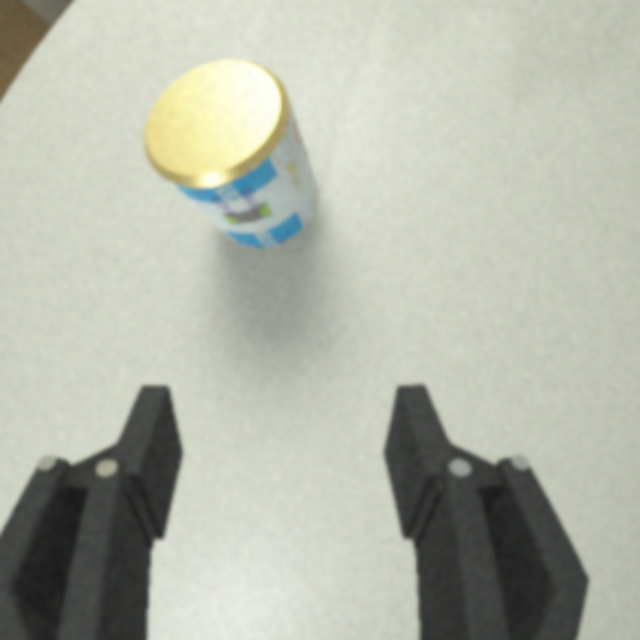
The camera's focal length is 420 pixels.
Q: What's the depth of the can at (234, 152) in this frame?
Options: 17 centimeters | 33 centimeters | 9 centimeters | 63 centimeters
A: 17 centimeters
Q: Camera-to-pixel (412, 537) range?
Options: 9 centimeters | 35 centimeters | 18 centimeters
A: 9 centimeters
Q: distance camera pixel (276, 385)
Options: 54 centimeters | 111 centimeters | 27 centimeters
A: 27 centimeters
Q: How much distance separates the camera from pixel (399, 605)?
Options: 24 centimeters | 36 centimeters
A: 24 centimeters
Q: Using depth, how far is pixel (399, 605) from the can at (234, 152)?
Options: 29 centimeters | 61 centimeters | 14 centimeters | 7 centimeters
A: 29 centimeters
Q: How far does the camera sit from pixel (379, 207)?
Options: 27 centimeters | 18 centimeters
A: 27 centimeters
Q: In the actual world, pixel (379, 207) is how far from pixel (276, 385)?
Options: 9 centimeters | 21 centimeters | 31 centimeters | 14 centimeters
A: 14 centimeters
